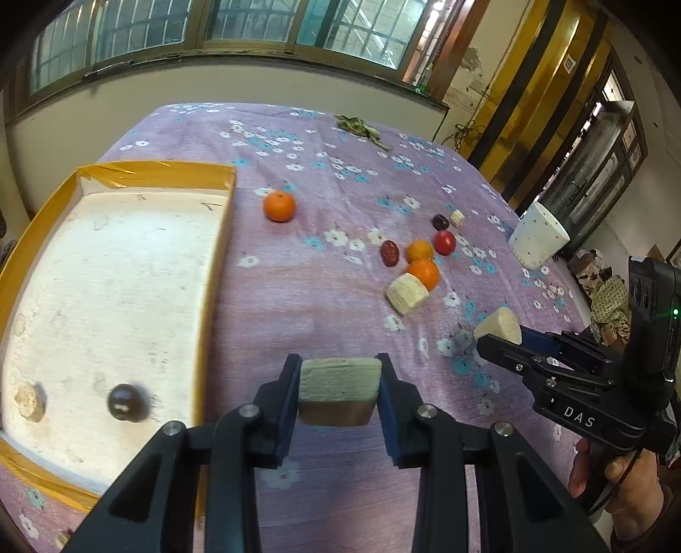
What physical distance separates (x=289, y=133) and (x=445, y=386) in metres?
0.490

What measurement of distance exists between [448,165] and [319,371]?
2.248ft

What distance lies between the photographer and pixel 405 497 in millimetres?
141

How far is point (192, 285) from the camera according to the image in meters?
0.196

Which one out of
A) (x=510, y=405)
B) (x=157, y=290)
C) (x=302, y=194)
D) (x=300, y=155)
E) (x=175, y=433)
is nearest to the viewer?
(x=175, y=433)

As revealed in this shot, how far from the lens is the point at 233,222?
0.254m

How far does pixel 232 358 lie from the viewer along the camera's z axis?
174 millimetres

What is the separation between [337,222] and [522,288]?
1.028ft

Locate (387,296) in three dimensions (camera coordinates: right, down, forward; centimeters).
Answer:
(4.9, 0.3, 24.6)

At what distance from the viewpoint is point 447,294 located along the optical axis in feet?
0.872

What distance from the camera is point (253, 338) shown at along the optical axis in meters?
0.188

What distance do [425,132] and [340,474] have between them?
1.615 m

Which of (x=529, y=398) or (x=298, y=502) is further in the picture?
(x=529, y=398)

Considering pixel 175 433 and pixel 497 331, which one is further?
pixel 497 331

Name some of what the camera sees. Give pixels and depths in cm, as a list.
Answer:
- yellow tray (212,272): 16.9 cm
- dark round fruit (127,401): 11.2 cm
- purple flowered cloth (297,306): 21.5 cm
- pale square chunk (339,378): 10.0 cm

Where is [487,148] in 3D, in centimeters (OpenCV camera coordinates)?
(88.7, -84.9, 117.7)

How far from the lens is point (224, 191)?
0.873 ft

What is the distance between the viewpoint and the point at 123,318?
156 millimetres
